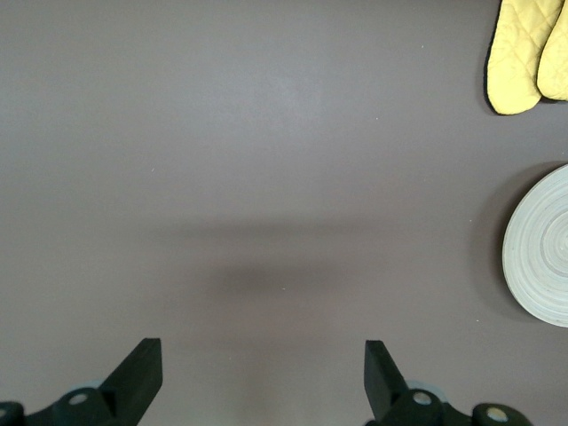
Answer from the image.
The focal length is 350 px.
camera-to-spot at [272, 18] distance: 52.0cm
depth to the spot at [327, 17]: 52.3cm
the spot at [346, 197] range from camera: 57.4cm
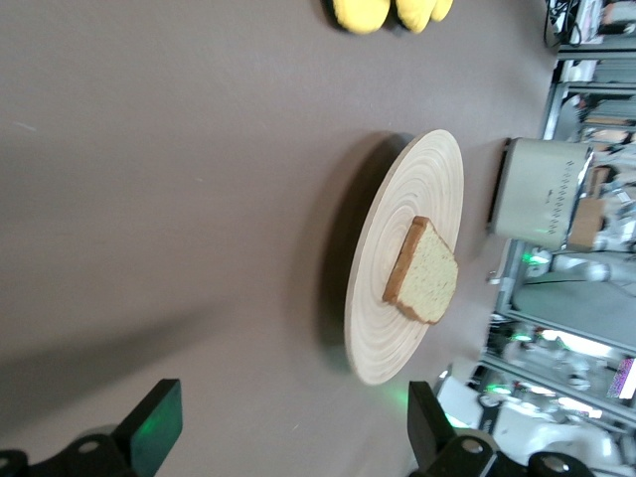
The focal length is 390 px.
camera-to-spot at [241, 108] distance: 23.1cm
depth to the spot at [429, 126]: 49.3cm
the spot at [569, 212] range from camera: 85.6cm
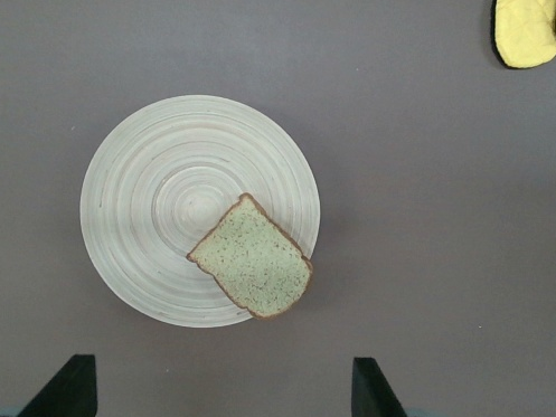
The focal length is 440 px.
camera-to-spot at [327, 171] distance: 58.4cm
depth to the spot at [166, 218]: 56.5cm
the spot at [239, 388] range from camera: 63.1cm
